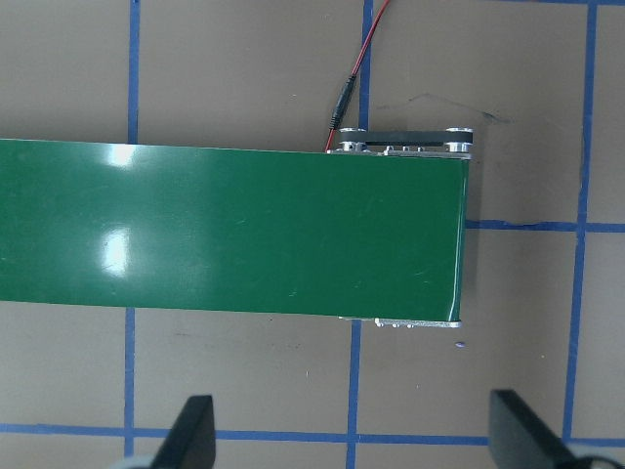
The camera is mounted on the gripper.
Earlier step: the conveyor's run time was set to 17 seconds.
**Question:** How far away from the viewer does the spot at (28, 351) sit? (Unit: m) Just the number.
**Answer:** 0.49

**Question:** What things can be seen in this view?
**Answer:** A green conveyor with a black drive belt on two pulleys, a red and black cable, blue grid lines on a grey-beige surface, and two dark gripper fingers.

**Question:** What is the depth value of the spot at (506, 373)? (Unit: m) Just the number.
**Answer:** 0.49

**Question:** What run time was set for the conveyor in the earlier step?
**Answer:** The run time was set to 17 seconds.

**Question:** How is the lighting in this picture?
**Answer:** Bright enough, with white glare spots at left

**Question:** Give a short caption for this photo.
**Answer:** Empty green conveyor seen from above

